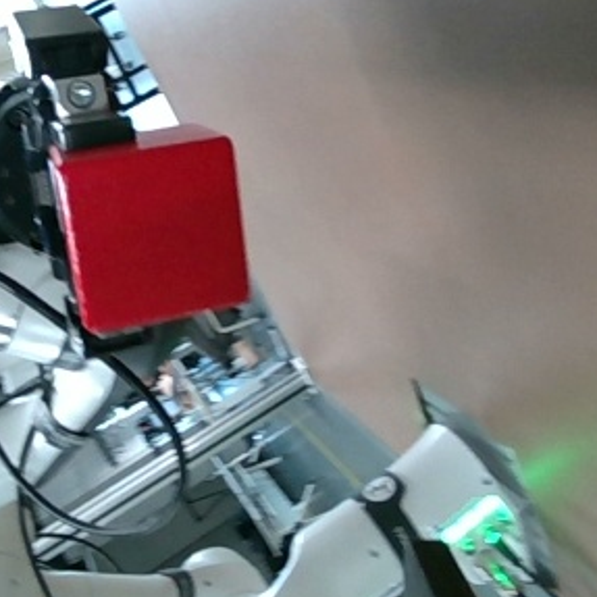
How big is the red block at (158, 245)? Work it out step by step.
Real size ≈ 5.5 cm
Edge pixels: (137, 138), (173, 320)
Size in the image = sqrt((173 - 137)^2 + (320 - 138)^2) = 186 px
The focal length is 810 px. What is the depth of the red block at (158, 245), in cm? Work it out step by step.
Distance from the camera = focal length * real size / size in the image = 810 * 5.5 / 186 = 24.0 cm
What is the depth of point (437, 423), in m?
1.002
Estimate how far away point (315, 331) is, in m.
1.323
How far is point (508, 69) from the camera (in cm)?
50.0
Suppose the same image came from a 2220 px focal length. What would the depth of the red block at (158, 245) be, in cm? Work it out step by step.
Distance from the camera = focal length * real size / size in the image = 2220 * 5.5 / 186 = 65.6 cm
